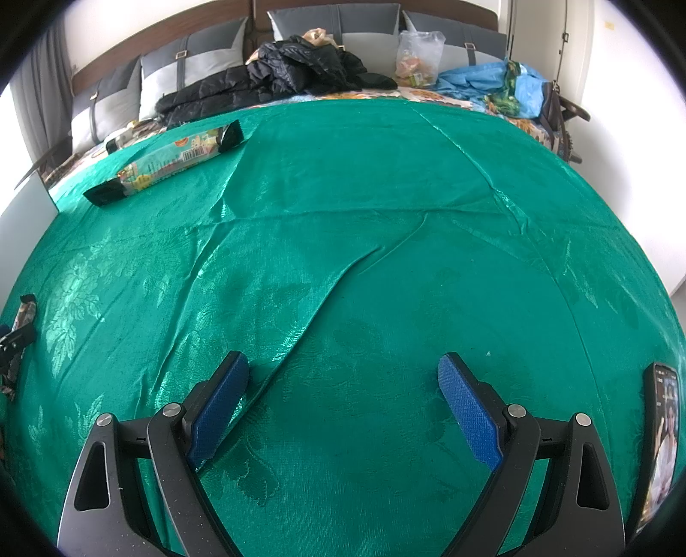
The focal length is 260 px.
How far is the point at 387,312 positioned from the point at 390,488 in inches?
3.25

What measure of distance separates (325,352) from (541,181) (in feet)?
0.981

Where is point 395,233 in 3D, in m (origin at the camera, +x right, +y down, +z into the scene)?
(0.035, -0.031, 0.161)

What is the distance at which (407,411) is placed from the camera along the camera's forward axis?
0.099 metres

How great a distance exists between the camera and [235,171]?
0.726 ft

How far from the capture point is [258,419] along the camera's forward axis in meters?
0.098

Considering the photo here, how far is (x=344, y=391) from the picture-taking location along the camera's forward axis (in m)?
0.105

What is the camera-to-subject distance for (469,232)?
16.3cm

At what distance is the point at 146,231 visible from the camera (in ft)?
0.579

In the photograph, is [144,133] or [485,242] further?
[144,133]

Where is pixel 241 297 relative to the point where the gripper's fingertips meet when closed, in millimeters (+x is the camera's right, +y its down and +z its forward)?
(-54, -29, 5)

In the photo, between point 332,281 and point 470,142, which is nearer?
point 332,281

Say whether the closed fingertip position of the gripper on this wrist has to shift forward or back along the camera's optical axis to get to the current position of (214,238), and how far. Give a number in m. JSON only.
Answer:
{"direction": "forward", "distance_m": 0.035}

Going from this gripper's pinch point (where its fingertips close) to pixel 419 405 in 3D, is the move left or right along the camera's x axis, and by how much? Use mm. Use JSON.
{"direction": "right", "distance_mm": 33}

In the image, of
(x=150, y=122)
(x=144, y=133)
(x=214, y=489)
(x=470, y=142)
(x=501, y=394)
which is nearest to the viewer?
(x=214, y=489)

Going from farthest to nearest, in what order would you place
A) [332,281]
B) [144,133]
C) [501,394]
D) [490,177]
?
[144,133] > [490,177] > [332,281] > [501,394]

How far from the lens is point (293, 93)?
66.3 cm

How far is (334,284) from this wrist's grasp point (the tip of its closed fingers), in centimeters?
3.7

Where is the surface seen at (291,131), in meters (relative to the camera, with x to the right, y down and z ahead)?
(-0.059, -0.183, 0.278)

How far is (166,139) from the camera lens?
332 millimetres

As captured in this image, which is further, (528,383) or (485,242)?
(485,242)

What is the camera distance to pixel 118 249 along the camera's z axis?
0.166 metres

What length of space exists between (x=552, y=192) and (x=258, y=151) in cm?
32.4

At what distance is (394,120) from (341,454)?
368 mm

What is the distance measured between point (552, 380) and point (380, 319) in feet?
0.333

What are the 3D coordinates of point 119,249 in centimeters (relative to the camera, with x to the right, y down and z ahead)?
(-18.9, -2.9, 16.6)

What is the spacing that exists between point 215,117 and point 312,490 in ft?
1.750
